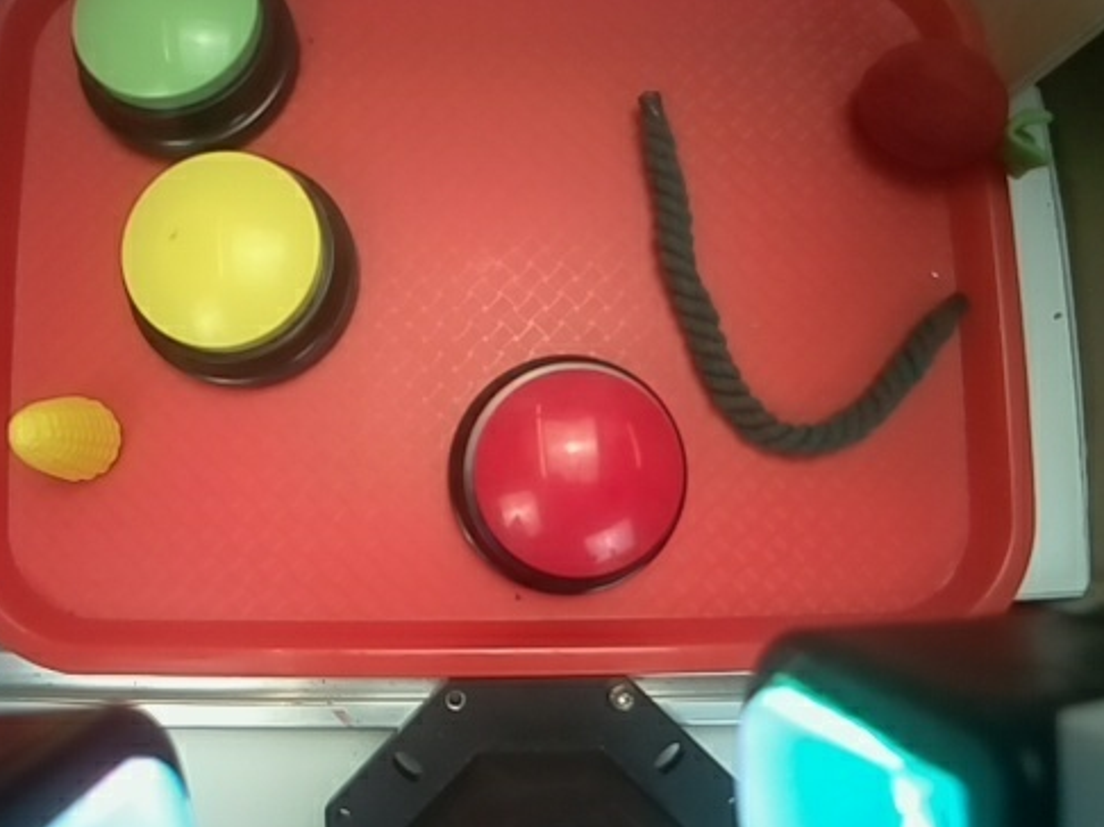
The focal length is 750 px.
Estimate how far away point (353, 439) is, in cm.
28.2
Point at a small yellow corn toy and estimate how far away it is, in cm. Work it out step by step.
Pixel: (62, 441)
Endpoints: (7, 439), (121, 439)
Span in pixels = 121 - 7 = 114 px
Actual span ≈ 3.9 cm
Depth = focal length × actual span / span in pixels = 750 × 3.9 / 114 = 25.7 cm
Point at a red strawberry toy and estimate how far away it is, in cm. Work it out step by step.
Pixel: (930, 107)
Endpoints: (850, 105), (1007, 105)
Span in pixels = 1007 - 850 = 157 px
Actual span ≈ 5.7 cm
Depth = focal length × actual span / span in pixels = 750 × 5.7 / 157 = 27.2 cm
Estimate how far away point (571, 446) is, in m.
0.25
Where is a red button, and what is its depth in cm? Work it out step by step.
Pixel: (566, 475)
Endpoints: (464, 527), (673, 422)
Span in pixels = √((673 - 464)² + (527 - 422)²) = 234 px
Actual span ≈ 8.1 cm
Depth = focal length × actual span / span in pixels = 750 × 8.1 / 234 = 26.0 cm
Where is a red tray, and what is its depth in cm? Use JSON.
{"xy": [469, 605], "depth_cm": 28.0}
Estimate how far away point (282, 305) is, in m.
0.25
